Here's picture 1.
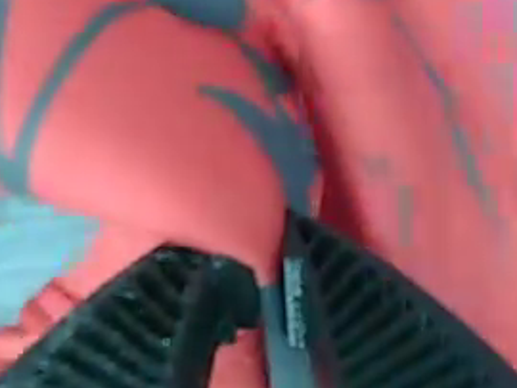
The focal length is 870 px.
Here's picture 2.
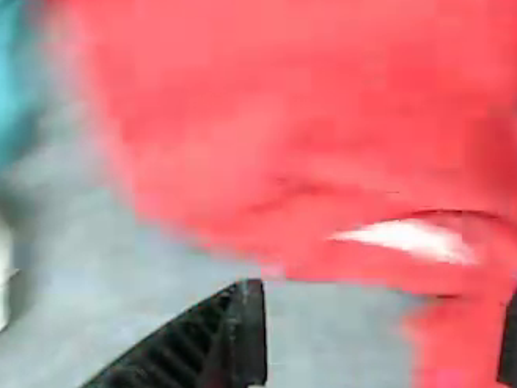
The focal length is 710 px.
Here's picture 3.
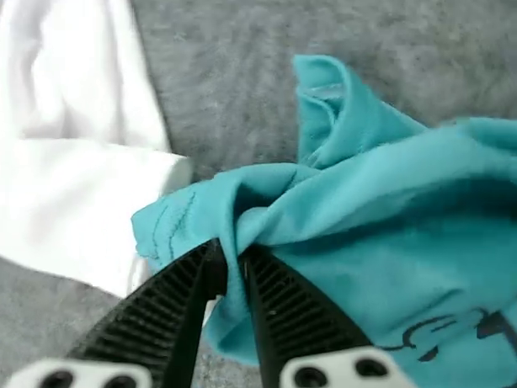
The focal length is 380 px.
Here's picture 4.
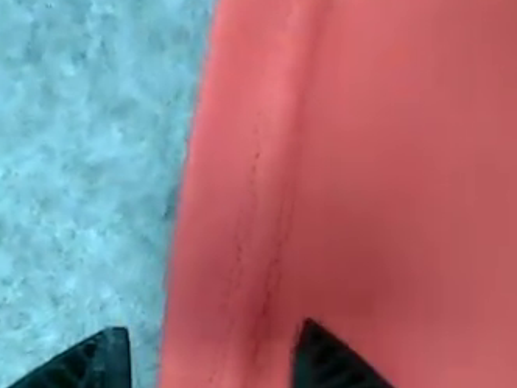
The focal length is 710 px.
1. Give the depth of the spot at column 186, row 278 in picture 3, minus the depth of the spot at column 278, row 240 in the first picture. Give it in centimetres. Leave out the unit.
-2.7
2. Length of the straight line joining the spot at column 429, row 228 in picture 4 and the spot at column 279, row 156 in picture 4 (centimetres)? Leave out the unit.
3.1
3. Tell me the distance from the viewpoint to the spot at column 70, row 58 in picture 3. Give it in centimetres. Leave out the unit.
17.0
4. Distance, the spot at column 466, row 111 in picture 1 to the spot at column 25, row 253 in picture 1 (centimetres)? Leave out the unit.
10.1
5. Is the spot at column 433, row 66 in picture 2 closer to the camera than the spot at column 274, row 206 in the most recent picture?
no
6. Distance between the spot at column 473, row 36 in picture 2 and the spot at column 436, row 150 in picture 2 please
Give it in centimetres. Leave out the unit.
4.2
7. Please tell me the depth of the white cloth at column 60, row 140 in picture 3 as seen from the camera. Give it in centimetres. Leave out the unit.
15.0
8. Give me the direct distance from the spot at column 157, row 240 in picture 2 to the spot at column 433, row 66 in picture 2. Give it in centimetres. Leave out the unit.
11.8
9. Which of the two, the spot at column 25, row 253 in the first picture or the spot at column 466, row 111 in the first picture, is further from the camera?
spot at column 25, row 253 in the first picture
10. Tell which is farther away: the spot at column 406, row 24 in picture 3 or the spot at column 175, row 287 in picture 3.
spot at column 406, row 24 in picture 3
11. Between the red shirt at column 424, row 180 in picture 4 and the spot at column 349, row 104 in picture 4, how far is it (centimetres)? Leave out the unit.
2.0
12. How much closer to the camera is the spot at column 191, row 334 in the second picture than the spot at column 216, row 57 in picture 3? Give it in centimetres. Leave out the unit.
5.5
